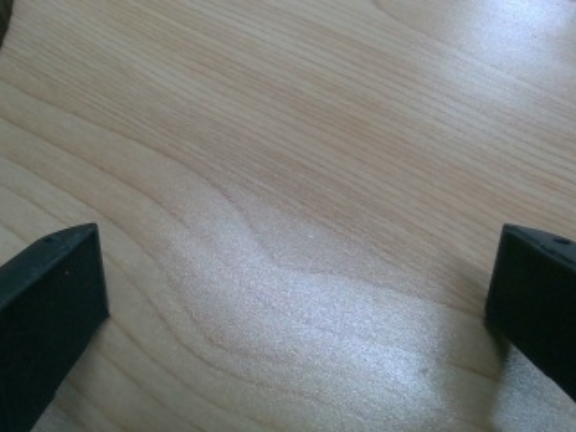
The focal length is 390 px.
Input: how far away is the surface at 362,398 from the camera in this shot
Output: around 9.1cm
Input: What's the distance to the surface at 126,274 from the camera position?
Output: around 9.9cm
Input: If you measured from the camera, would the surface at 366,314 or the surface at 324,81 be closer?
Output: the surface at 366,314
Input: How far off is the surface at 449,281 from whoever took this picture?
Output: around 10.4cm
